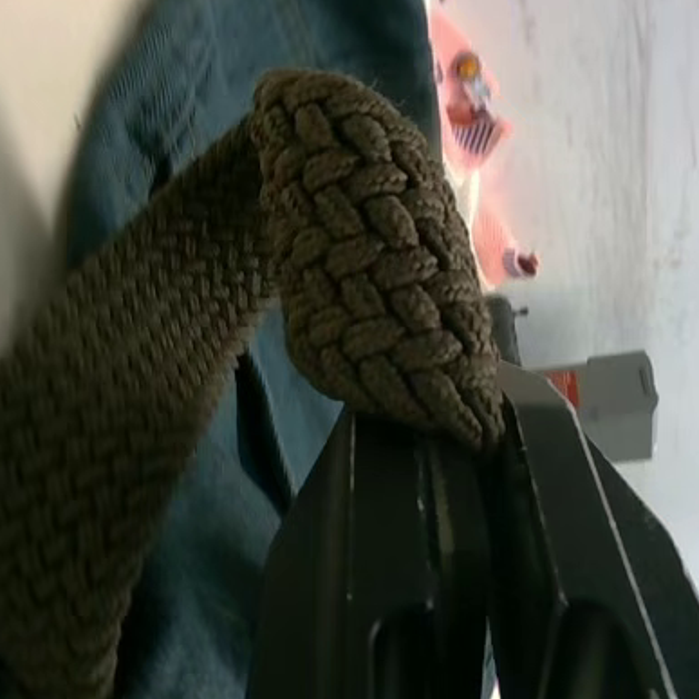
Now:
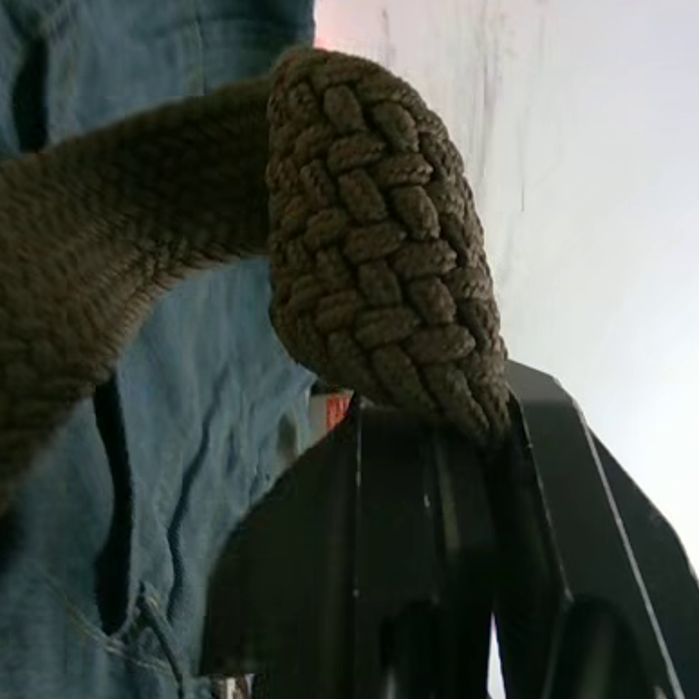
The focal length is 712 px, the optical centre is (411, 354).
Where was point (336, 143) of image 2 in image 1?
moved
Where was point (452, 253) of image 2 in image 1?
moved
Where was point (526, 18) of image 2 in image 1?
out of view
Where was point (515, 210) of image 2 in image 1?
[686, 162]
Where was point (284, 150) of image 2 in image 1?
on the gripper
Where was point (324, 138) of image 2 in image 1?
moved
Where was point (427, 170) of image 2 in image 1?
moved
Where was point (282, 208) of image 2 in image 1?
on the gripper
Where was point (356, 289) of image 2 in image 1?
moved
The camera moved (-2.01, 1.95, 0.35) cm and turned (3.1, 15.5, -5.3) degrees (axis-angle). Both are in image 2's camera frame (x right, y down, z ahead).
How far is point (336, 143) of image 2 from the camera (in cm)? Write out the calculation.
In image 1: it moved, so can't triangulate
Depth ≈ 8.2 cm
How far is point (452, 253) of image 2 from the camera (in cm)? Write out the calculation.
In image 1: it moved, so can't triangulate
Depth ≈ 7.7 cm
